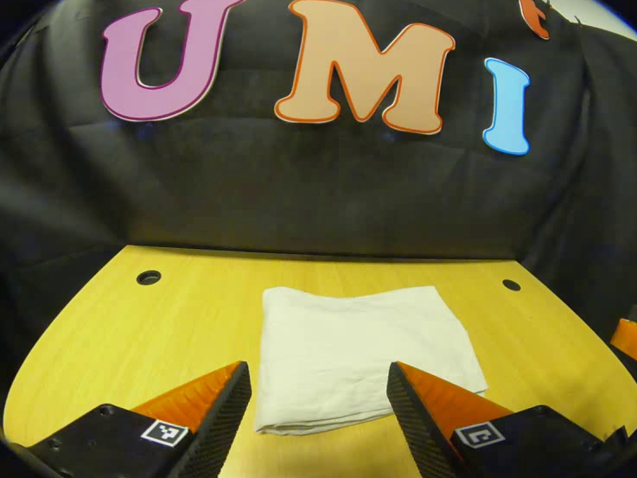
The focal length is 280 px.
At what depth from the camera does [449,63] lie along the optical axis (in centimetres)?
34.7

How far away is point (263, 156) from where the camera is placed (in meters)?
0.437

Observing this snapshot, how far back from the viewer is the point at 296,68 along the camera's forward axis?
1.151ft

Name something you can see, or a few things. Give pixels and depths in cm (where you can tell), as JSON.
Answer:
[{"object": "wooden table", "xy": [117, 349], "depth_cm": 34.0}, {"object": "white trousers", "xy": [352, 353]}]

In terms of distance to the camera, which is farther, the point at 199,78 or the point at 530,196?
the point at 530,196

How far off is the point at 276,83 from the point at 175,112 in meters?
0.175

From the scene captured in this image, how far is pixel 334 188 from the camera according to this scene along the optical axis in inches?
18.73

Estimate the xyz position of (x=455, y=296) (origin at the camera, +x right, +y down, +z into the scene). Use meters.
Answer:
(0.300, 0.141, 0.544)

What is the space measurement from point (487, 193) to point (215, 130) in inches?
21.36

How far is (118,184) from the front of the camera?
43.4 centimetres

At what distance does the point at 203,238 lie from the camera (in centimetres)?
52.5

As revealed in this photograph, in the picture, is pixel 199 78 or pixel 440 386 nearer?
pixel 440 386

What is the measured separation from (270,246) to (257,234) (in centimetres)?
3.9

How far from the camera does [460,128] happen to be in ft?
1.377

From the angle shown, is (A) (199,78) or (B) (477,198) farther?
(B) (477,198)

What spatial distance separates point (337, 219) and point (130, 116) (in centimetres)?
45.0

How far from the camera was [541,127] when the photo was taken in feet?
1.346

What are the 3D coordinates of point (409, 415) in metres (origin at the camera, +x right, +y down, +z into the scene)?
(0.044, 0.097, 0.104)
